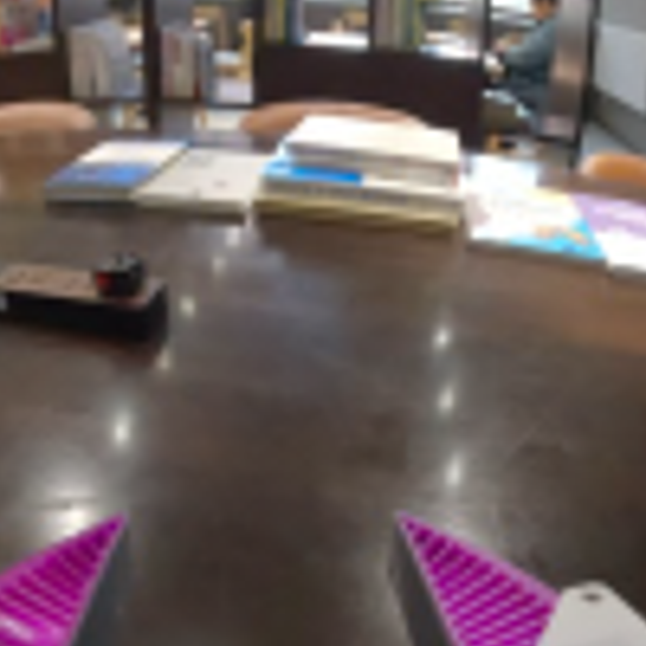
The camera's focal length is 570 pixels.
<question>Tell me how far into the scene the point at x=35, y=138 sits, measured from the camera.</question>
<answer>1.054 m</answer>
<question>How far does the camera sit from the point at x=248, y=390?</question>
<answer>0.449 m</answer>
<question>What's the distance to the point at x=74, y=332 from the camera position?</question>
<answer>0.494 m</answer>
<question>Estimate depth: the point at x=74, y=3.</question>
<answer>1.843 m</answer>
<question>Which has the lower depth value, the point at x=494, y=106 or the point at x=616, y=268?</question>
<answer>the point at x=616, y=268</answer>
